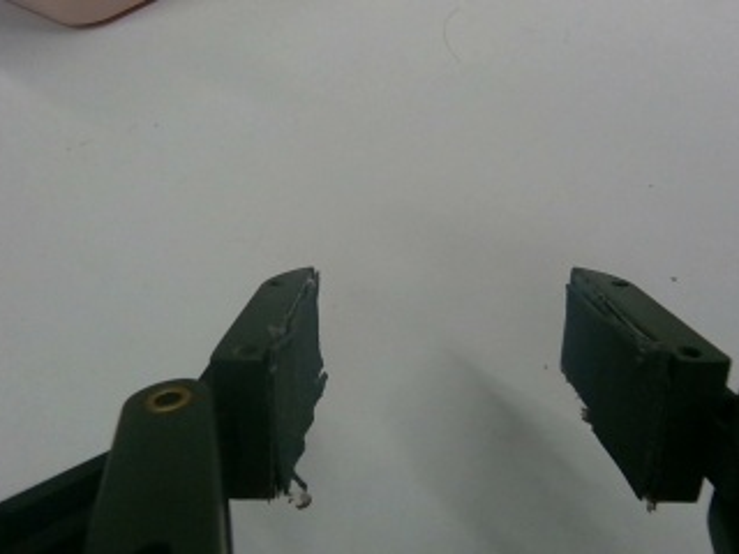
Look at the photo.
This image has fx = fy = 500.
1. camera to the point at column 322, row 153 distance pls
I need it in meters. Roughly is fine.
0.19 m
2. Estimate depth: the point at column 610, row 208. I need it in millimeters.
161 mm
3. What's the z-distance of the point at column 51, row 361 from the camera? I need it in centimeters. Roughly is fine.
15 cm
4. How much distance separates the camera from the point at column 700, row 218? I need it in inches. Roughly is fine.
6 in
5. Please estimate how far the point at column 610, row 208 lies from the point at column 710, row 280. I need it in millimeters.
37 mm
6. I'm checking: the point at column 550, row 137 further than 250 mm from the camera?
No
